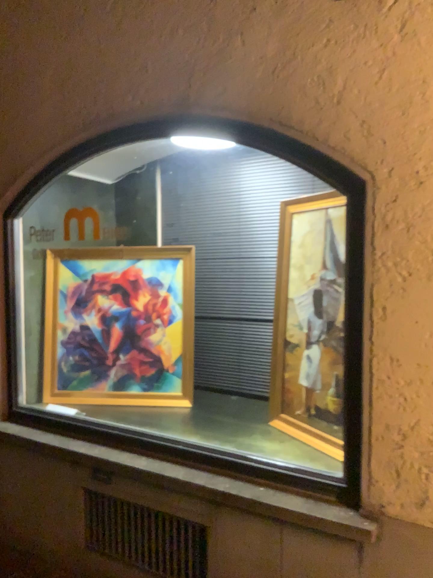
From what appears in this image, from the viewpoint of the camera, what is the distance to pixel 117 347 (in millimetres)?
2838

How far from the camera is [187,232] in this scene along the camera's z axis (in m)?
3.13

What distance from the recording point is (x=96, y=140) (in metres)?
2.21

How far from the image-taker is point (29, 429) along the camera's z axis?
8.14ft

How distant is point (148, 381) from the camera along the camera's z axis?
2.81 meters

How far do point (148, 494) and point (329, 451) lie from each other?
797 mm

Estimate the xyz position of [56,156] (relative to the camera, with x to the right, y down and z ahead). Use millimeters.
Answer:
(-763, -607, 2334)

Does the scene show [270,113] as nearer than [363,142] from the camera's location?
No

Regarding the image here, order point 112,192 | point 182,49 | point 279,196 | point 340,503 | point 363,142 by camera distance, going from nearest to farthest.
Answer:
point 363,142 < point 340,503 < point 182,49 < point 279,196 < point 112,192

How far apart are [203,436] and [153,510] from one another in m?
0.39

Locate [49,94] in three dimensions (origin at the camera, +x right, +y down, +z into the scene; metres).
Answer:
(-0.80, -0.90, 2.34)

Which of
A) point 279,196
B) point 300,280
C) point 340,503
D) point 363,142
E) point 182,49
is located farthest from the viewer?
point 279,196

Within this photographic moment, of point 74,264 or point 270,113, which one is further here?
point 74,264

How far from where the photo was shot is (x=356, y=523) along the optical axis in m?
1.62

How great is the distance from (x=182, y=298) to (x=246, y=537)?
1.43 m

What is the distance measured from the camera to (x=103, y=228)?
3268 millimetres

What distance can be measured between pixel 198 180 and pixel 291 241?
955mm

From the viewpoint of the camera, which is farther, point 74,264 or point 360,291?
point 74,264

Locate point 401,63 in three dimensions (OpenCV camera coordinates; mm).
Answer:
(584, -688, 1529)

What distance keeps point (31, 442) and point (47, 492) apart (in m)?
0.26

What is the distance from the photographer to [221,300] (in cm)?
303

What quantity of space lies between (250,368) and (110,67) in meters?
1.78

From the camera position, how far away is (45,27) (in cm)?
234
